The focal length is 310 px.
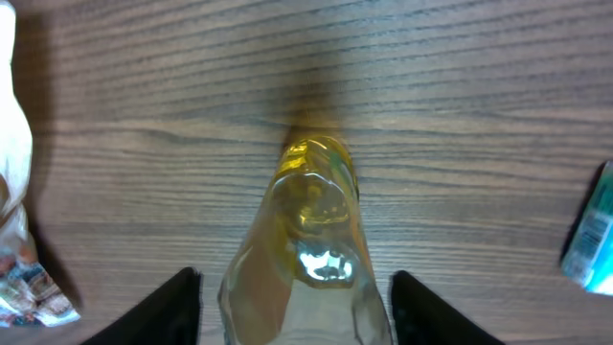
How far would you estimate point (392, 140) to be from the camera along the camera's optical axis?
18.5 centimetres

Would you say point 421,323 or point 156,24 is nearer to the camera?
point 421,323

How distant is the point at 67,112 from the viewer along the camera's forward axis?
0.194 meters

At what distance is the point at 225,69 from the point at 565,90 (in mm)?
190

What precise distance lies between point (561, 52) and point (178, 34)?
0.208m

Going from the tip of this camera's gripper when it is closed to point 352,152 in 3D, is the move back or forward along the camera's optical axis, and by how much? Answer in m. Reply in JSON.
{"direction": "forward", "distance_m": 0.094}

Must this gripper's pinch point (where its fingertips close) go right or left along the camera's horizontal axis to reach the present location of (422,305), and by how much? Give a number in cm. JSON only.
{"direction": "right", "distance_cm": 2.7}

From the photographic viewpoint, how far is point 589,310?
0.700 ft

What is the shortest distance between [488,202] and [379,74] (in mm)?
106

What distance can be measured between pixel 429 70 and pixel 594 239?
13.8cm

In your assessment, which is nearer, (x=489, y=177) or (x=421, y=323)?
(x=421, y=323)

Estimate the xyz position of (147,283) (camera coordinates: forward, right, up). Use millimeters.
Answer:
(234, -118, -85)

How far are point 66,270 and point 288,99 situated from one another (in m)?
0.216

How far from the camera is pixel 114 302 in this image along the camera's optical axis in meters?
0.243

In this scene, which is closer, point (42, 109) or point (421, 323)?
point (421, 323)

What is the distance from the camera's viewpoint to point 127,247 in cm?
22.4

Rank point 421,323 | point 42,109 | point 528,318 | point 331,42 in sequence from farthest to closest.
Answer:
point 528,318
point 42,109
point 331,42
point 421,323

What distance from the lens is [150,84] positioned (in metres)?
0.185

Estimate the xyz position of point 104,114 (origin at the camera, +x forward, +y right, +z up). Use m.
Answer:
(0.192, -0.124, 0.035)

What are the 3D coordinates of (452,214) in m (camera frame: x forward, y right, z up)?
(0.198, 0.095, -0.028)

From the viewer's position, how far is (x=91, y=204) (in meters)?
0.214

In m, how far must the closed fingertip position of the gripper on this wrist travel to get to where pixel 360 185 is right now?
0.110

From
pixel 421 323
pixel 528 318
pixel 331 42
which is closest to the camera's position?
pixel 421 323

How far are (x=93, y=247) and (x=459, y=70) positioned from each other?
0.271 metres

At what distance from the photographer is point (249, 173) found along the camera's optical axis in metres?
0.199

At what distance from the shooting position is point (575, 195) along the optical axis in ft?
0.616

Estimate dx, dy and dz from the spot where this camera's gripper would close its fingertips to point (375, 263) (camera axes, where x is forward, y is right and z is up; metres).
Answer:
(0.119, 0.050, -0.028)
